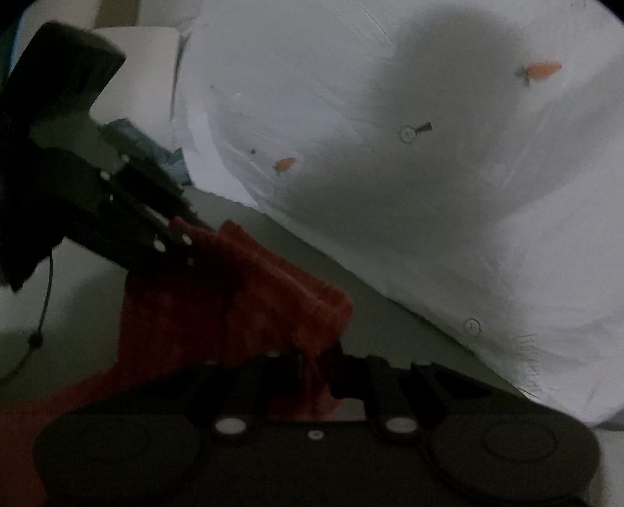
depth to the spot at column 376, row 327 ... 42.2 cm
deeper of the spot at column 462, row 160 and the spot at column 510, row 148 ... the spot at column 462, row 160
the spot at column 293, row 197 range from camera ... 56.5 cm
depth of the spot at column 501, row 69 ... 25.1 cm
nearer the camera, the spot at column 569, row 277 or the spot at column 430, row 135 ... the spot at column 569, row 277
